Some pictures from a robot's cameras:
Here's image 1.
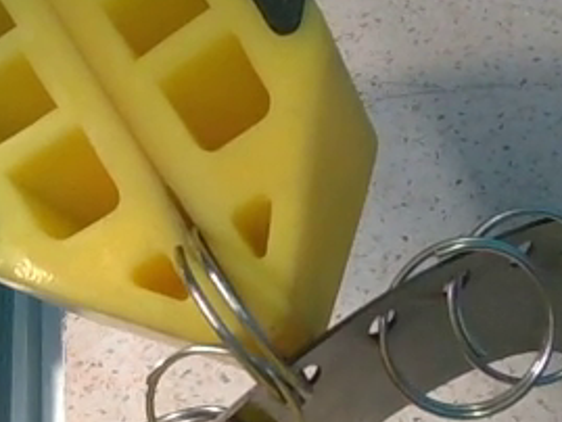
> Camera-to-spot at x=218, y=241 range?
9.1 centimeters
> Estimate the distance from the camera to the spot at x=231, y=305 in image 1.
8.8 centimeters
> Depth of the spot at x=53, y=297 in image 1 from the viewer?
9.4 centimeters
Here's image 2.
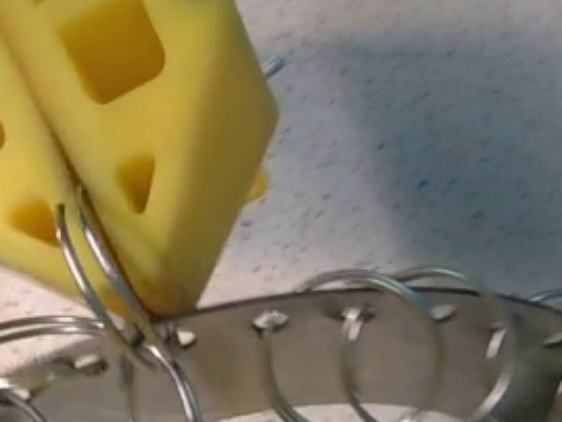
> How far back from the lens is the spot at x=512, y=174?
33.6 centimeters
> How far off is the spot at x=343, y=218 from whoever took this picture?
33.4 centimeters
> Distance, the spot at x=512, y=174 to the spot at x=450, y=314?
23.7 centimeters
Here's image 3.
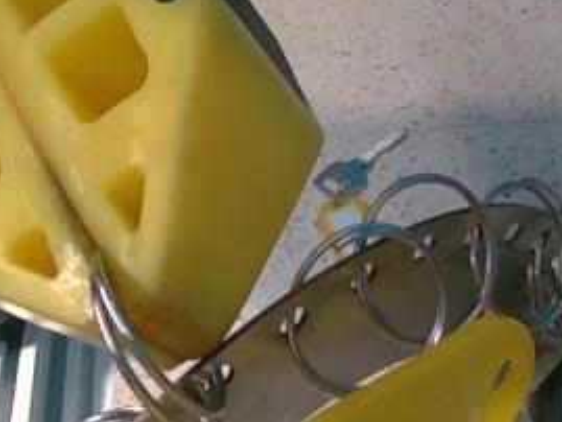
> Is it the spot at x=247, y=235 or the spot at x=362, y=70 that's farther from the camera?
the spot at x=362, y=70
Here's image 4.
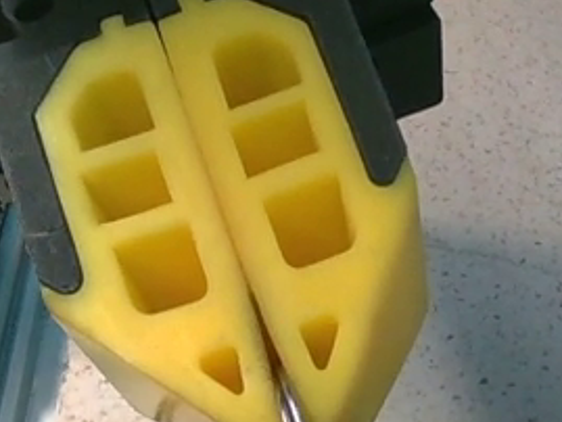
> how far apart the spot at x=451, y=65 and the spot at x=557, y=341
23.9 centimeters
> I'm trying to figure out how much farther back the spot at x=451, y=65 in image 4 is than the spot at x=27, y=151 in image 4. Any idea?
44.1 centimeters
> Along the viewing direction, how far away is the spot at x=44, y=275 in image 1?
9.3 centimeters
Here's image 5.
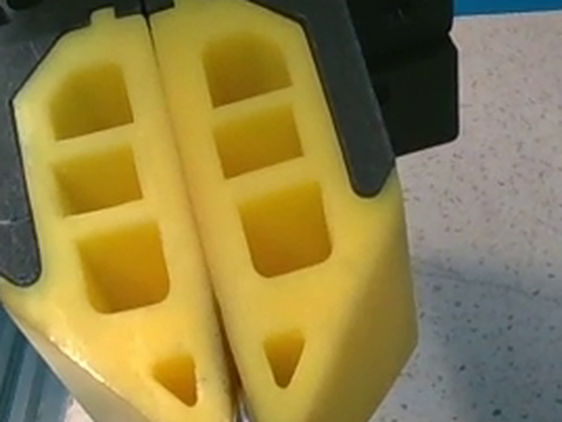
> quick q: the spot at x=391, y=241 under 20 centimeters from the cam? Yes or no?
yes
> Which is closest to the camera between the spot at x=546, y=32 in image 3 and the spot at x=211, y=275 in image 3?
the spot at x=211, y=275 in image 3
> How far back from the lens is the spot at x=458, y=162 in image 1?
35.4 centimeters
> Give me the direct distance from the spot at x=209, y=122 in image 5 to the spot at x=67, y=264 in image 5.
2.5 centimeters
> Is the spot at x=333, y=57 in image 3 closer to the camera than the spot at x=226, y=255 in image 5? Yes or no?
no
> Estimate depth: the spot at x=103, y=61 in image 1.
9.2 centimeters
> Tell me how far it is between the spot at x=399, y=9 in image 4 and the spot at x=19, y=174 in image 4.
8.3 centimeters
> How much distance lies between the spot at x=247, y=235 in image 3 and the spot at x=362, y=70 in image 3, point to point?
36.6 centimeters
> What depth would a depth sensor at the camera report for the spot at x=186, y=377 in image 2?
10.3 centimeters
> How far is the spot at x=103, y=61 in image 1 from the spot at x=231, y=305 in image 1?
3.1 centimeters
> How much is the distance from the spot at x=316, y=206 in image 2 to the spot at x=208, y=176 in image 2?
24.5 centimeters
